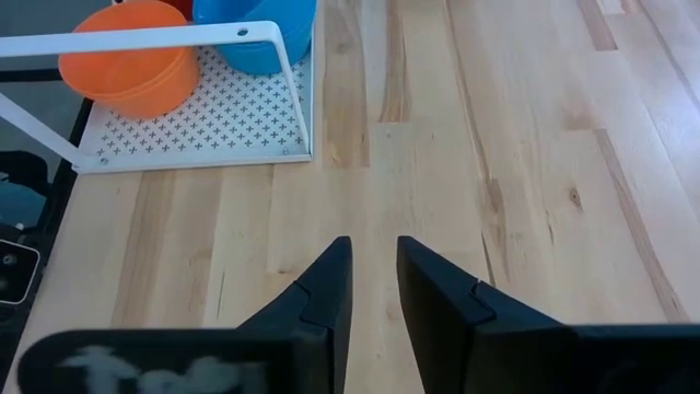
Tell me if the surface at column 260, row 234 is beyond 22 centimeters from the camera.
Yes.
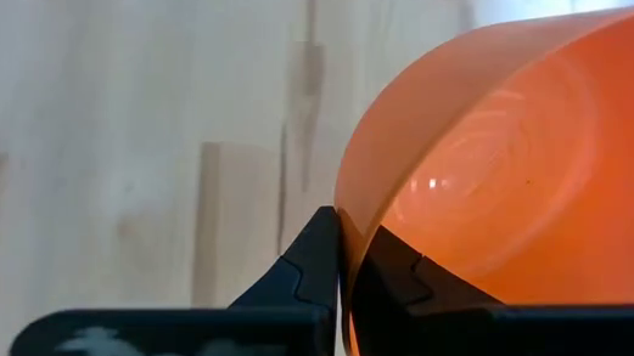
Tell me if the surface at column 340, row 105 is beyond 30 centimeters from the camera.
No.
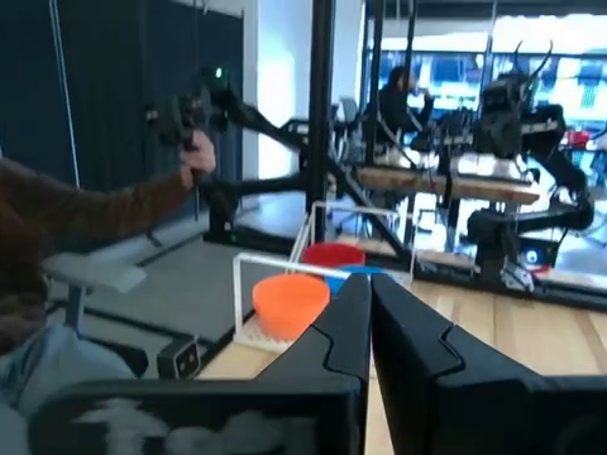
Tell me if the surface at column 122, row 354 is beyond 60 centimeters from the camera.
Yes.
